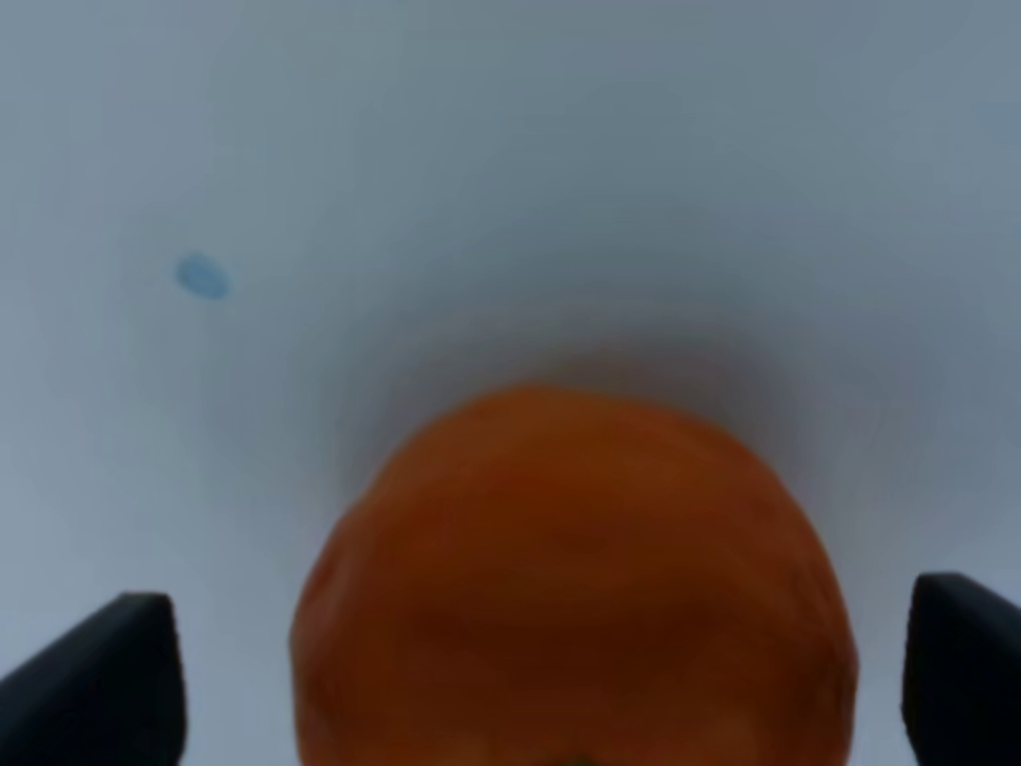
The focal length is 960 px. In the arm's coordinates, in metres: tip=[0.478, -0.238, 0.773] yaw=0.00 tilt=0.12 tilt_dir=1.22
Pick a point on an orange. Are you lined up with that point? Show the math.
Orange: pixel (576, 589)
Spot straight below the gripper: (547, 636)
Error right in the picture ≈ 0.002 m
Error up in the picture ≈ 0.010 m
Picture right, in the arm's axes = (cos(yaw), sin(yaw)) = (cos(0.00), sin(0.00)) = (1.000, 0.000)
Picture up, in the arm's axes = (-sin(yaw), cos(yaw)) = (0.000, 1.000)
Move = error right * picture right + error up * picture up = 0.002 * (1.000, 0.000) + 0.010 * (0.000, 1.000) = (0.002, 0.010) m
New position = tip + move = (0.478, -0.238) + (0.002, 0.010) = (0.480, -0.228) m
Length of the move = sqrt(0.002^2 + 0.010^2) = 0.010 m
Lined up (within 0.02 m)? 0.010 < 0.02, so yes
